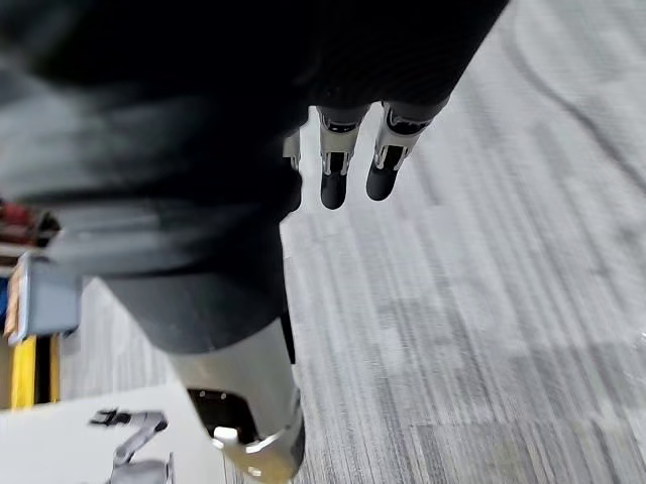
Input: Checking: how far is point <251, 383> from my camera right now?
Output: 76 millimeters
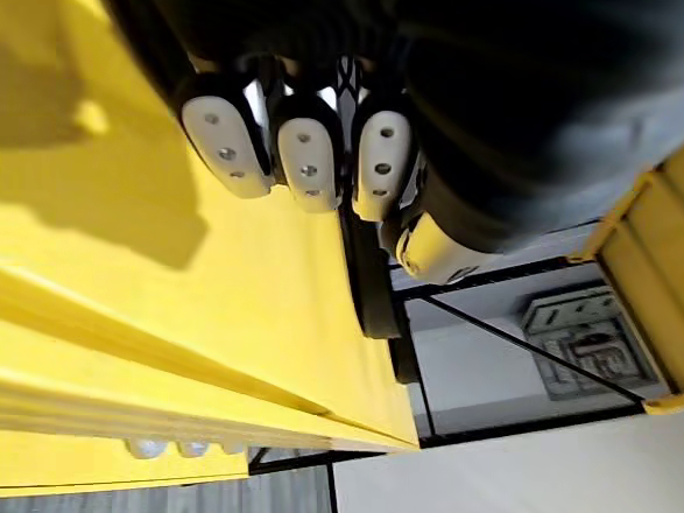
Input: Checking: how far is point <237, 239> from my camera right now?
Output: 149 millimeters
